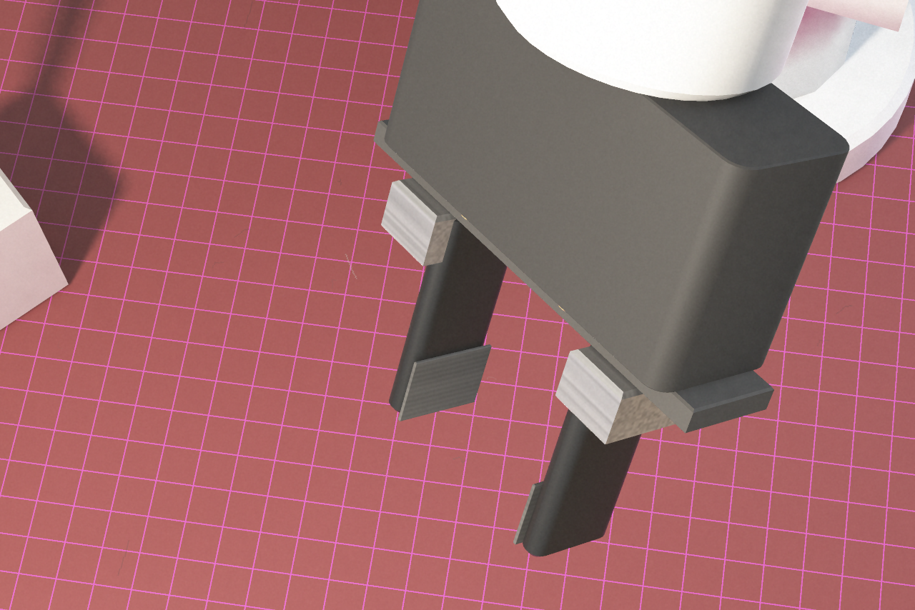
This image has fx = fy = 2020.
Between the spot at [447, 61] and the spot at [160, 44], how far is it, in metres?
0.493m
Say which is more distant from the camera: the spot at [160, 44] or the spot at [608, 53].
the spot at [160, 44]
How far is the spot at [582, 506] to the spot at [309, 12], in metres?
0.502m
